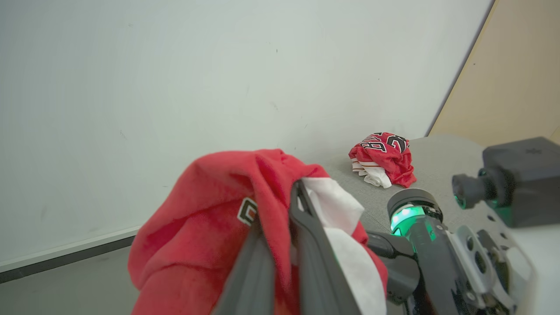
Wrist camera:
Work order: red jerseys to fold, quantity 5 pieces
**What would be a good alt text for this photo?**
A robot gripper holds a bunched red and white cloth near a pale wall, with a similar cloth lying behind it.

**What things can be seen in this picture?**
Two red and white cloth items, gripper fingers, robotic equipment with a green light, a grey surface, a pale wall, a tan panel

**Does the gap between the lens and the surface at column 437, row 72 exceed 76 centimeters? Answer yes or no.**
yes

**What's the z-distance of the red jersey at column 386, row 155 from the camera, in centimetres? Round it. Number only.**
50

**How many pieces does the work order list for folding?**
5 pieces

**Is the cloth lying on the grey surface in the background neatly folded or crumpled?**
It is crumpled into a loose heap.

